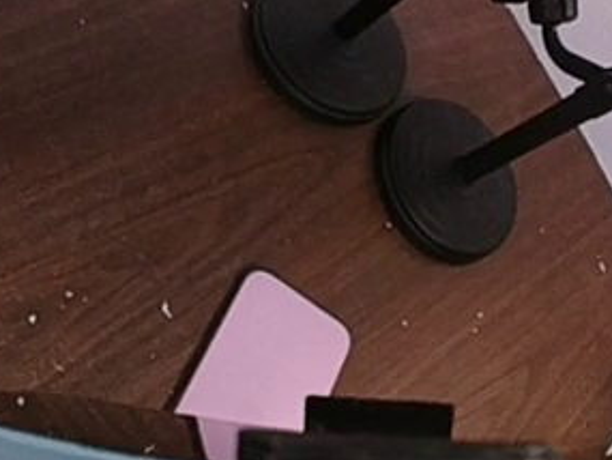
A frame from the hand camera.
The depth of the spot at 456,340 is 17 in.
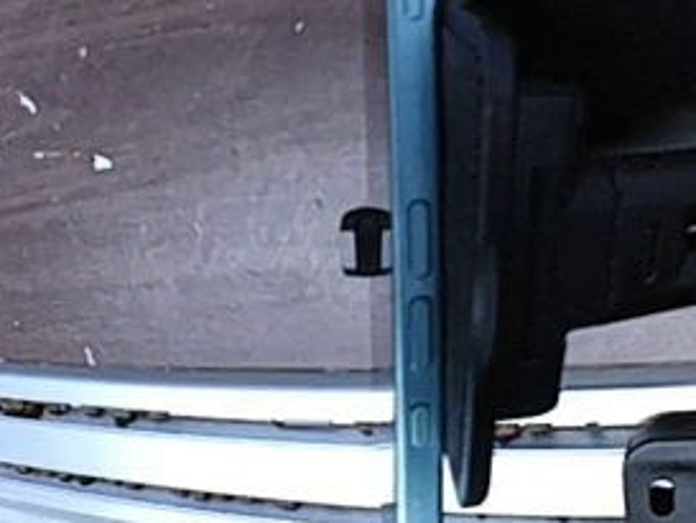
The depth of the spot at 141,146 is 9 in.
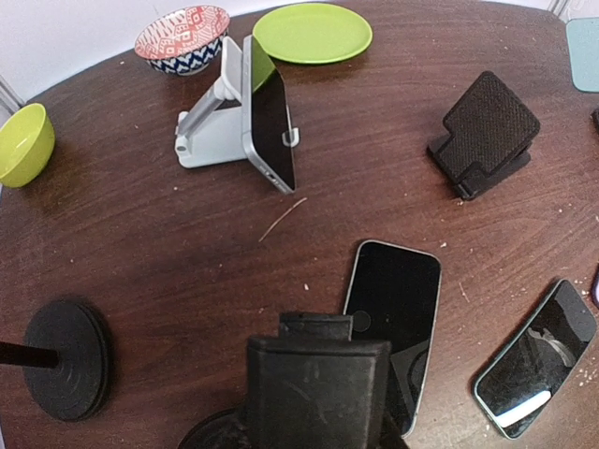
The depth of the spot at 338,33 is 14 in.
